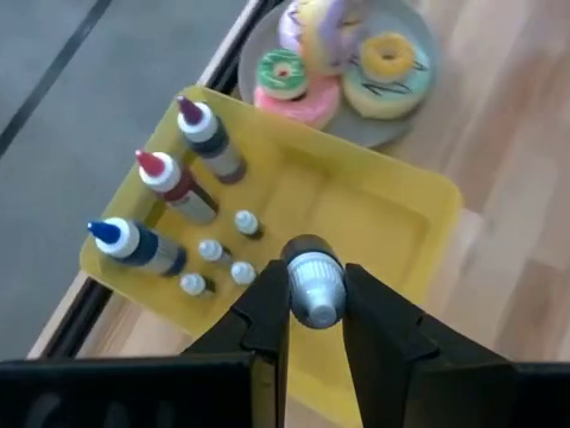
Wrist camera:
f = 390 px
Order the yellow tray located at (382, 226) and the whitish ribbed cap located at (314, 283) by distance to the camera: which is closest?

whitish ribbed cap

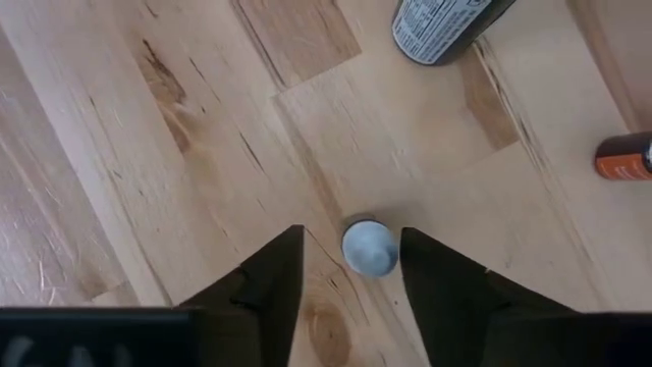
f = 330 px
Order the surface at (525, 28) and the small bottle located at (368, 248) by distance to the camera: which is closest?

small bottle located at (368, 248)

